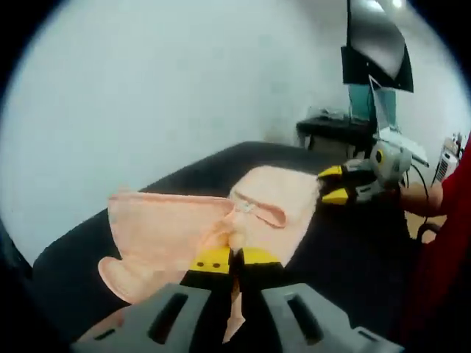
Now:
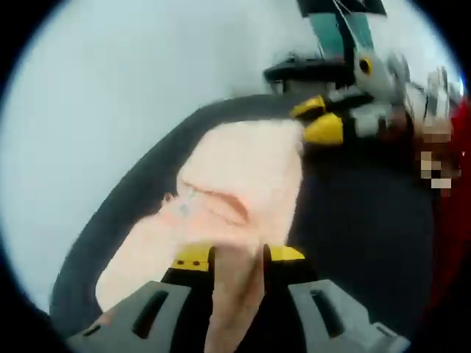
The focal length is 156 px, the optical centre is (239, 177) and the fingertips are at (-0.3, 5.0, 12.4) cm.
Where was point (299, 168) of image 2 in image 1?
[312, 211]
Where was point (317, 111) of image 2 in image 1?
[334, 177]
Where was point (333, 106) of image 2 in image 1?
[347, 175]
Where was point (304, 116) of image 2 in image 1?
[324, 178]
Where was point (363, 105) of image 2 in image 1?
[366, 185]
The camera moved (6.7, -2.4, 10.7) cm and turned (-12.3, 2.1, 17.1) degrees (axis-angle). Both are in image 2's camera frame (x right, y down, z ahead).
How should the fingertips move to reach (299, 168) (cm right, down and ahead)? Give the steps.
In image 1: (312, 211)
Lens distortion: too large to triangulate
Depth ~ 19.2 cm
Right of the camera ~ 7.9 cm
Down from the camera ~ -1.1 cm
Offset = (right, down, depth) - fingertips = (7.9, -1.1, 19.2) - (-0.3, 5.0, 12.4) = (8.2, -6.1, 6.8) cm
Between the fingers? no
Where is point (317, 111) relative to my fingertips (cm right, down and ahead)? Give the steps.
In image 1: (334, 177)
Lens distortion: too large to triangulate
Depth ~ 19.1 cm
Right of the camera ~ 11.4 cm
Down from the camera ~ -9.6 cm
Offset = (right, down, depth) - fingertips = (11.4, -9.6, 19.1) - (-0.3, 5.0, 12.4) = (11.7, -14.6, 6.7) cm
Between the fingers? no
